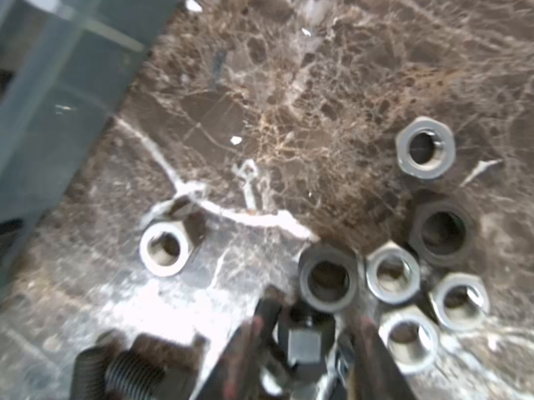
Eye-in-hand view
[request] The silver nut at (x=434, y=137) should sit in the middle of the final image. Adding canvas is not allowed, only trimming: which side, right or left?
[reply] left
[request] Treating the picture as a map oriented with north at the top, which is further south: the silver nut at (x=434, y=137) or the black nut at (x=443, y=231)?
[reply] the black nut
